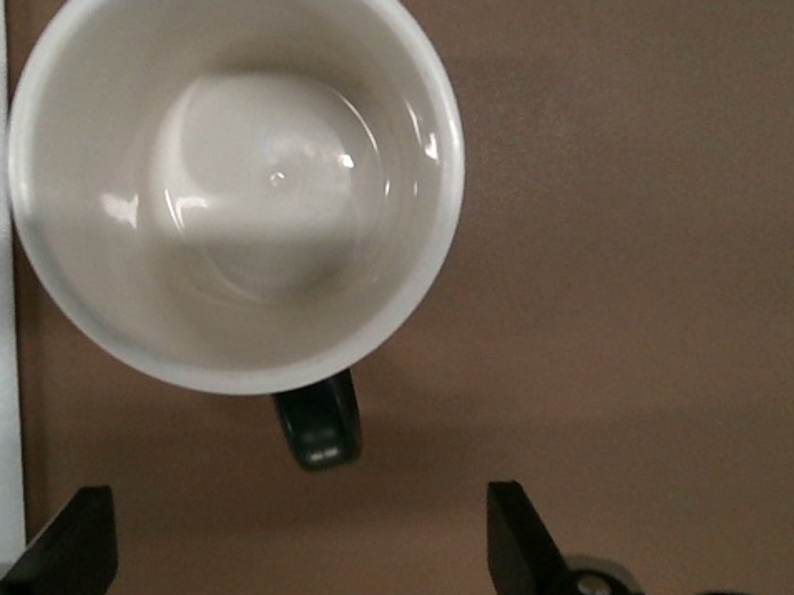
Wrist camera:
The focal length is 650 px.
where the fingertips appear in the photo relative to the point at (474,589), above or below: Above.
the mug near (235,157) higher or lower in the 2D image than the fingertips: Higher.
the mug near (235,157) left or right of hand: Left.
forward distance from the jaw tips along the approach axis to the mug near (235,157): 6 cm.
